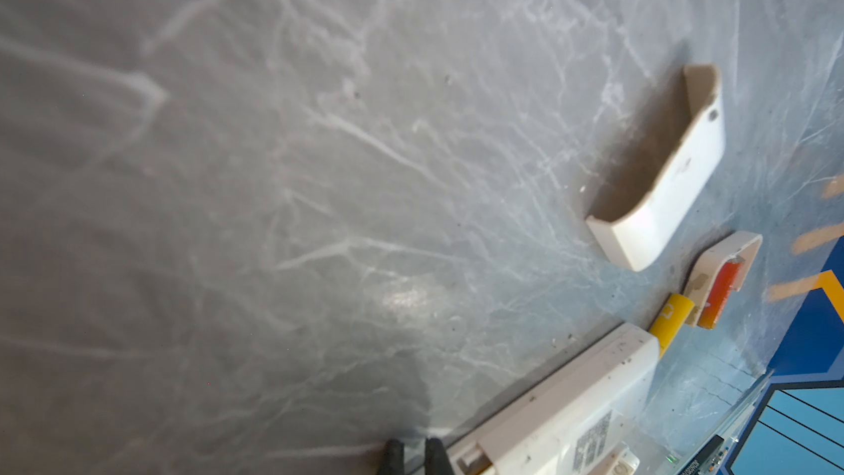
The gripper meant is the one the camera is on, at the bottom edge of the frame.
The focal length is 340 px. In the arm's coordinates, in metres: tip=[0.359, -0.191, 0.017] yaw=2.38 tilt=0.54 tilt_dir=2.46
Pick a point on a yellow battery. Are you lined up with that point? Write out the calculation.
Yellow battery: pixel (679, 306)
Where the gripper would land: (413, 461)
Offset right in the image ~ 0.151 m
Offset up in the image ~ 0.001 m
Image right, in the arm's axes = (cos(yaw), sin(yaw)) = (cos(2.38), sin(2.38)) = (-0.724, 0.690)
Image up, in the arm's axes = (-sin(yaw), cos(yaw)) = (-0.690, -0.724)
Move = offset right * image right + offset up * image up = 0.151 * (-0.724, 0.690) + 0.001 * (-0.690, -0.724) = (-0.110, 0.103) m
Target = tip + move = (0.359, -0.191) + (-0.110, 0.103) = (0.249, -0.088) m
Length of the move = sqrt((-0.110)**2 + 0.103**2) = 0.151 m
Lined up (within 0.02 m)? 0.151 >= 0.02, so no
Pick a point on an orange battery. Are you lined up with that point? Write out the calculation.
Orange battery: pixel (723, 287)
Where the gripper would land: (413, 461)
Offset right in the image ~ 0.196 m
Offset up in the image ~ 0.000 m
Image right, in the arm's axes = (cos(yaw), sin(yaw)) = (cos(2.38), sin(2.38)) = (-0.724, 0.690)
Image up, in the arm's axes = (-sin(yaw), cos(yaw)) = (-0.690, -0.724)
Move = offset right * image right + offset up * image up = 0.196 * (-0.724, 0.690) + 0.000 * (-0.690, -0.724) = (-0.142, 0.135) m
Target = tip + move = (0.359, -0.191) + (-0.142, 0.135) = (0.217, -0.056) m
Length of the move = sqrt((-0.142)**2 + 0.135**2) = 0.196 m
Lined up (within 0.02 m)? 0.196 >= 0.02, so no
